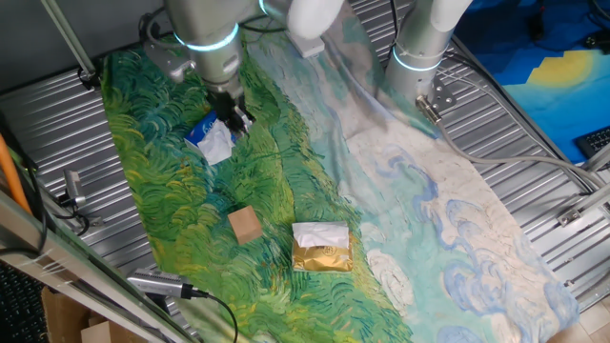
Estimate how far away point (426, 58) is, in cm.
104.3
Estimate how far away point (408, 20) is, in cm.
99.9
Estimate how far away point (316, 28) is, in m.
0.63
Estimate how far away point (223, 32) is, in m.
0.66
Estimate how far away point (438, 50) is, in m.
1.03
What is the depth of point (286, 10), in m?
0.61
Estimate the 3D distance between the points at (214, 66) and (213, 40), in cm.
5.7
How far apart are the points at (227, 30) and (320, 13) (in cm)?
14.7
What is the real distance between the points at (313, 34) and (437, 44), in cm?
47.7
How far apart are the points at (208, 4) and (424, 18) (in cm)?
53.4
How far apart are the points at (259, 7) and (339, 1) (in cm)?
11.8
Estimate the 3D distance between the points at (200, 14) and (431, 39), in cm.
57.8
